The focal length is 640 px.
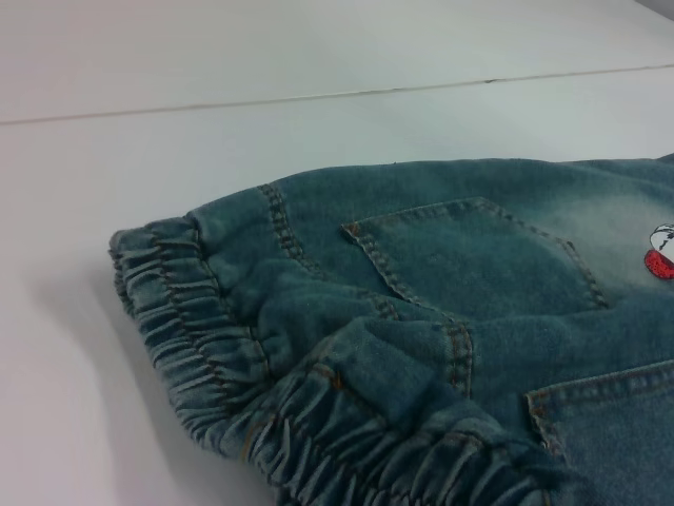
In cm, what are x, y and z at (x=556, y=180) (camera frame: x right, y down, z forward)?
(16.4, -5.4, 46.9)

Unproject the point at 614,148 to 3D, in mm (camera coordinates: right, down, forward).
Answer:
(245, -93, 559)

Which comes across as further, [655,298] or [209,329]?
[655,298]

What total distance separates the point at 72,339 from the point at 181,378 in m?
0.06

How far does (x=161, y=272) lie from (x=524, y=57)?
510mm

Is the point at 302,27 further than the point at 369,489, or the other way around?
the point at 302,27

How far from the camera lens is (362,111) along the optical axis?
1.667 feet

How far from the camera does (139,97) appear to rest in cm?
44.8

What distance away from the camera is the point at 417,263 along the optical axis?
0.37 m

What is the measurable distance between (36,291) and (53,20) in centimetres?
28.5

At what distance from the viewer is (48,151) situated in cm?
38.2

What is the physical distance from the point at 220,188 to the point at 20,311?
0.14 meters

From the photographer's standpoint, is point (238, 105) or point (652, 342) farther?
point (238, 105)

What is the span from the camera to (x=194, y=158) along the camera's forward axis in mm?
410

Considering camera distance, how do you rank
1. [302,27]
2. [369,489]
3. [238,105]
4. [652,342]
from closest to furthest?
[369,489]
[652,342]
[238,105]
[302,27]

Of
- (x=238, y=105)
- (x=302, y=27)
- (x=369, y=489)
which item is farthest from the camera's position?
(x=302, y=27)

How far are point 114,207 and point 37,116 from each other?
0.316ft

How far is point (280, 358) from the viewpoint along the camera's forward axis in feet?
0.95

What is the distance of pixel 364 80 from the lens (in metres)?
0.55

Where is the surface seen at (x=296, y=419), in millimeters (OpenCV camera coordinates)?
(-14, 68, 267)

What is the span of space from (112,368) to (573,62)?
60.2cm

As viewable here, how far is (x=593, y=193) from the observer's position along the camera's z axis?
0.47 metres

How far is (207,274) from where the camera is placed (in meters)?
0.33
